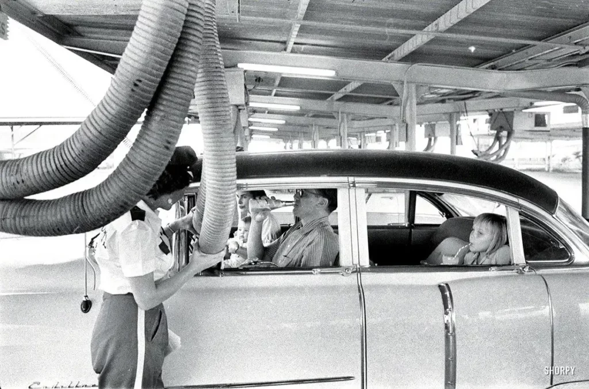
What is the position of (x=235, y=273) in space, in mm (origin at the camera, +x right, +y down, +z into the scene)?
(-299, 398, 2482)

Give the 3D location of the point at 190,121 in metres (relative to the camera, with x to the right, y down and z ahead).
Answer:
(-1.55, -1.09, 7.29)

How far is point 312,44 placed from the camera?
26.9ft

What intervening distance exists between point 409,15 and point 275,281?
537 cm

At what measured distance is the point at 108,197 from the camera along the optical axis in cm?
144

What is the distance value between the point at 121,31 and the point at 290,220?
3686mm

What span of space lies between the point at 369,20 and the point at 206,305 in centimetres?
558

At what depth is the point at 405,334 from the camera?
240cm

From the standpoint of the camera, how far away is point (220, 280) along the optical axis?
2441mm

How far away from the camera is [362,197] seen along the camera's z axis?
103 inches

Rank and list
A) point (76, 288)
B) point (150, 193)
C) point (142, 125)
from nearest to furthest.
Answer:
point (142, 125) → point (150, 193) → point (76, 288)

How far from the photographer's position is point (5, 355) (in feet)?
7.61

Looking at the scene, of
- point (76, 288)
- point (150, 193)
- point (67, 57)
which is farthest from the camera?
point (67, 57)

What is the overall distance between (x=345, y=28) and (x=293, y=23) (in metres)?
0.83

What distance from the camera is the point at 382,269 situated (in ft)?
8.44

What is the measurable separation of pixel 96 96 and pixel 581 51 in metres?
7.54

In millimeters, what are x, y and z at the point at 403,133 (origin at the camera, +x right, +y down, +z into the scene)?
(2206, -1240, 9914)

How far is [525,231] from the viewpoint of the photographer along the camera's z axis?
9.89 feet

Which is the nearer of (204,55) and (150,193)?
(204,55)

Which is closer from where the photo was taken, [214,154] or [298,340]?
[214,154]

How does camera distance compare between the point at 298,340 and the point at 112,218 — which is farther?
the point at 298,340

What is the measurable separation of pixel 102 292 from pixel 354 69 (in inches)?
272

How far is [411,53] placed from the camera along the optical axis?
892 centimetres
